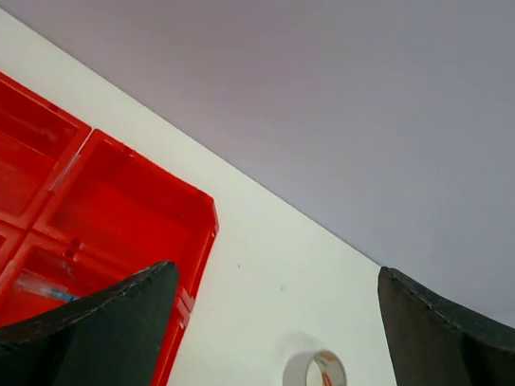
1. Relative to the gripper, how far over to the left or right is the red organiser tray located at x=82, y=212? I need it in centimetres. Answer in JSON. Positive means right.
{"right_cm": -22.0}
2. How far does the arm still need to advance before the fingertips are even with the red organiser tray located at x=82, y=212? I need it in centimetres. Answer in JSON.
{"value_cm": 18.6}
